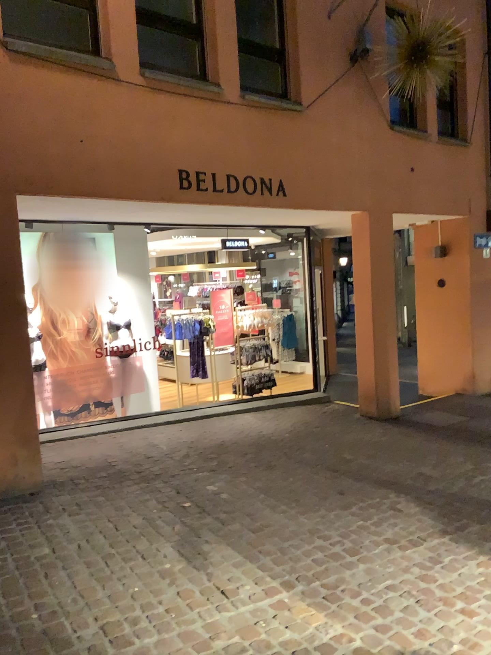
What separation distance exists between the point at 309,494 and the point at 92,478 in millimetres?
1704

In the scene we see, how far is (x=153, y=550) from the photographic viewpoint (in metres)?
3.14

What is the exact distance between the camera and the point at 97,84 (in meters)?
4.32

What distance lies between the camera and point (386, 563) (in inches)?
121

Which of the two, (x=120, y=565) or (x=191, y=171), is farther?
(x=191, y=171)

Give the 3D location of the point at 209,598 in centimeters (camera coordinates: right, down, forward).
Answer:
(-17, 137, 268)

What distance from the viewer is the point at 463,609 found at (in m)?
2.61

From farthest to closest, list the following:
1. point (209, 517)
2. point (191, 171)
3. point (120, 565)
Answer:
point (191, 171) > point (209, 517) > point (120, 565)

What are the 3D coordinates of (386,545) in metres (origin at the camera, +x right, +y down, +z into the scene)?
(0.86, 1.37, 3.30)

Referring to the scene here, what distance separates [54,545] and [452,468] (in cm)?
330

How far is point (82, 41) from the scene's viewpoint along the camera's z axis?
13.7 ft

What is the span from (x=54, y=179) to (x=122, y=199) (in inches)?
23.1

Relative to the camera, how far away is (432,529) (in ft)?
11.6

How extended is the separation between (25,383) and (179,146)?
2420 millimetres

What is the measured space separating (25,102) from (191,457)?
10.4ft

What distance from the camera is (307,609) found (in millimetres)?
2609

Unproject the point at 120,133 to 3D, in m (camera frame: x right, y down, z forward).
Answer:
(-1.02, -1.54, 4.47)

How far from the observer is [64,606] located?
2.56 metres

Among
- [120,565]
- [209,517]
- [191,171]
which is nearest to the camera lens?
[120,565]

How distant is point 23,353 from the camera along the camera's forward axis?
13.0 feet

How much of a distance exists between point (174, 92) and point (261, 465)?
3376 millimetres

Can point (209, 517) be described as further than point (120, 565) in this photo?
Yes
